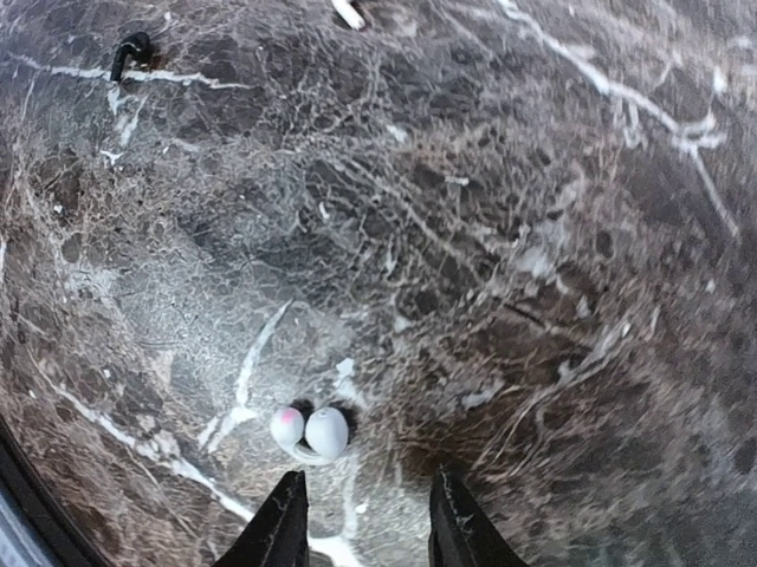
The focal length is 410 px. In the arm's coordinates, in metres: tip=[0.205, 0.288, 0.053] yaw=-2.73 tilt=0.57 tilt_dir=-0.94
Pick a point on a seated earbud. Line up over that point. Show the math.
Seated earbud: pixel (327, 430)
Where the gripper would land: (386, 443)
Offset right in the picture ≈ -0.018 m
Offset up in the picture ≈ 0.007 m
Picture right, in the arm's axes = (cos(yaw), sin(yaw)) = (cos(-2.73), sin(-2.73)) = (-0.916, -0.400)
Picture up, in the arm's axes = (-sin(yaw), cos(yaw)) = (0.400, -0.916)
Move = offset right · picture right + offset up · picture up = -0.018 · (-0.916, -0.400) + 0.007 · (0.400, -0.916) = (0.019, 0.001) m
Target = tip + move = (0.205, 0.288) + (0.019, 0.001) = (0.224, 0.289) m
Length of the move = √(0.019² + 0.001²) = 0.019 m
Lined up already (within 0.02 m)? 0.019 < 0.02, so yes
